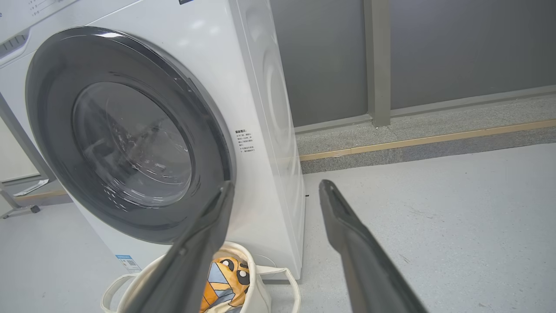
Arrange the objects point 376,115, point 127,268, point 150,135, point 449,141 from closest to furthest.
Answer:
point 150,135, point 127,268, point 449,141, point 376,115

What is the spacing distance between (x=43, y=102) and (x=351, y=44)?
1.434 meters

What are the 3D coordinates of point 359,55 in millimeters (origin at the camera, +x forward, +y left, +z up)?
(1314, -514, 730)

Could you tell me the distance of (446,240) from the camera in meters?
0.699

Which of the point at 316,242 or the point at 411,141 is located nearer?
the point at 316,242

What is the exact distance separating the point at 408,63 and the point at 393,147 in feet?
1.982

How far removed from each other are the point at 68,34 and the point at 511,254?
47.28 inches

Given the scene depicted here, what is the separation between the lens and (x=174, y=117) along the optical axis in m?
0.428

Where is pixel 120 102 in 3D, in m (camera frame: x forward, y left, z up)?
(0.472, 0.354, 0.159)

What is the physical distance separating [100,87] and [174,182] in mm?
266

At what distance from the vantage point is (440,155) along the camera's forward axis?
111.3 centimetres

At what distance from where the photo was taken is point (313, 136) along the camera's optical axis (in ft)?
4.762

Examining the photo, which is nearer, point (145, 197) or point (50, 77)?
point (50, 77)

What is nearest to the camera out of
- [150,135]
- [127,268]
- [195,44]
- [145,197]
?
[195,44]

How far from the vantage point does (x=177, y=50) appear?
38.6 centimetres

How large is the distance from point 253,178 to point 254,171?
0.020 m

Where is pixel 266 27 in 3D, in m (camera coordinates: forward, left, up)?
(0.585, 0.031, 0.404)

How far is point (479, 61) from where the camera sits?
1.241 meters

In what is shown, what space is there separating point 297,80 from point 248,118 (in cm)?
113.4

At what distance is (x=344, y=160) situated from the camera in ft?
3.923

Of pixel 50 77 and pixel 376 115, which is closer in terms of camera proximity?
pixel 50 77

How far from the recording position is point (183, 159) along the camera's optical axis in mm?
518

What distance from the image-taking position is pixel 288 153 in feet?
2.301
